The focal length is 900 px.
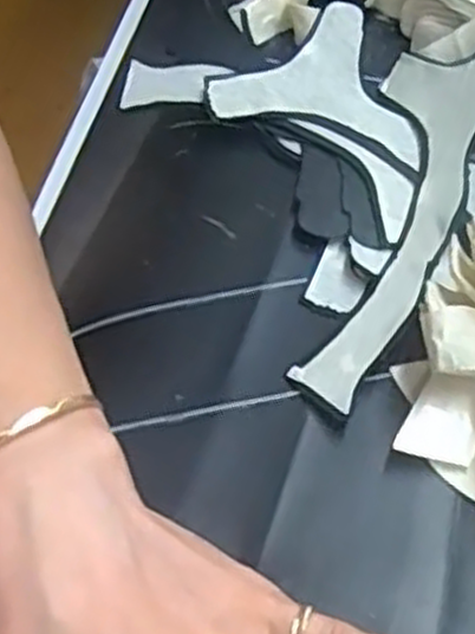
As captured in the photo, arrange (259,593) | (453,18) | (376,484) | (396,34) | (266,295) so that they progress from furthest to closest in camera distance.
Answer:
(396,34) → (453,18) → (266,295) → (376,484) → (259,593)

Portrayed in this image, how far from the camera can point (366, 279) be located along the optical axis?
38.2cm

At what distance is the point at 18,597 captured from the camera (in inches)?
11.13

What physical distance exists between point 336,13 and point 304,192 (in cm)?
10.8

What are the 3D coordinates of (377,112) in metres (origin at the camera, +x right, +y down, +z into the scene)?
(0.068, -0.099, 0.423)

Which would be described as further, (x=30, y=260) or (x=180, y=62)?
(x=180, y=62)

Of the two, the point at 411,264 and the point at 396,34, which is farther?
the point at 396,34

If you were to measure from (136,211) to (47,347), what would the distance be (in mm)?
115

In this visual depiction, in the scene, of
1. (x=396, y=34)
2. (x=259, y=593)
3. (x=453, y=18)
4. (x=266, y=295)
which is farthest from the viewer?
(x=396, y=34)

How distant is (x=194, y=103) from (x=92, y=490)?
0.723 feet

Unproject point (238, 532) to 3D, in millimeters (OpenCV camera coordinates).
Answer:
(2, 76, 336)

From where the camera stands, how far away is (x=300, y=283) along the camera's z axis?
1.284ft

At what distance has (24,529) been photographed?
28.5cm

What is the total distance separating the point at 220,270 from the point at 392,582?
0.15 meters

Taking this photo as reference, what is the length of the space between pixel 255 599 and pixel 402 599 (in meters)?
0.05

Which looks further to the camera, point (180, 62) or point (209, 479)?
point (180, 62)

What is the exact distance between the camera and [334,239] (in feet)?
1.29

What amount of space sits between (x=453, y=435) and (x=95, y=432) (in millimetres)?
129

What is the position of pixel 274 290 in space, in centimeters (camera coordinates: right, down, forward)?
(1.7, -1.2, 39.1)

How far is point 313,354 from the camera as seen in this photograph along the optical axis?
0.37 meters

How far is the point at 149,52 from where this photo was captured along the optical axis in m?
0.47

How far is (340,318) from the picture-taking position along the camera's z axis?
37.8 cm

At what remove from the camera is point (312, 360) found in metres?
0.36
